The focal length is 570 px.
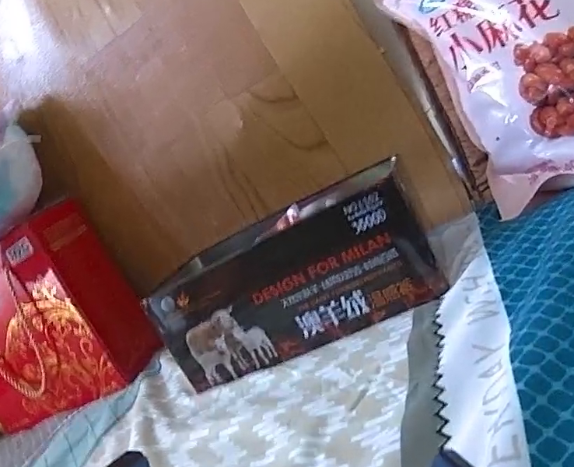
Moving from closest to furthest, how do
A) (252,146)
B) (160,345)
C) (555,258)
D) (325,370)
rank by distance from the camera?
(555,258) < (325,370) < (252,146) < (160,345)

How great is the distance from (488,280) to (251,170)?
30.0 cm

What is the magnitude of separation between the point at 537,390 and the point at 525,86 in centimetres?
26.0

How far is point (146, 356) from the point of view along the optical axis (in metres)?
0.59

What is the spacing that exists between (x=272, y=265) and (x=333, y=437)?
0.14m

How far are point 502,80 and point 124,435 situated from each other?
38.9 centimetres

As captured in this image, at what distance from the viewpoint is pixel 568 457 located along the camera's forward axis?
0.565 ft

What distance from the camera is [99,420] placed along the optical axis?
1.557 ft

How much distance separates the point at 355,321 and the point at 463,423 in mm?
155

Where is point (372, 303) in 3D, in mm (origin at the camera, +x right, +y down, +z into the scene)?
(55, 44, 370)

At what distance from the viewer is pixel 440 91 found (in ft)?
1.65

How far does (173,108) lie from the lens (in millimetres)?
557

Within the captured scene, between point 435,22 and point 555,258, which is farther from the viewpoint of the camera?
point 435,22

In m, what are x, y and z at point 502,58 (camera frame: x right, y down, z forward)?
(0.157, -0.133, 0.396)

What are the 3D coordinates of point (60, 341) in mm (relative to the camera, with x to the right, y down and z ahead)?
(-230, 104, 549)

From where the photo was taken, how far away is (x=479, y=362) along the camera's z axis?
258 millimetres

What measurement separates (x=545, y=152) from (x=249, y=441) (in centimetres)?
28.4

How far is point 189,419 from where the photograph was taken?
0.38 m

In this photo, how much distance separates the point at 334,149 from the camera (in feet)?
1.81

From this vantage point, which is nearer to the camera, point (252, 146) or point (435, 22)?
point (435, 22)

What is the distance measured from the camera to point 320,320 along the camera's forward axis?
1.246 feet

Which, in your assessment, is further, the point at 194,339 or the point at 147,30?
the point at 147,30

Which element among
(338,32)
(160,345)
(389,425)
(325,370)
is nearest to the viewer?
(389,425)
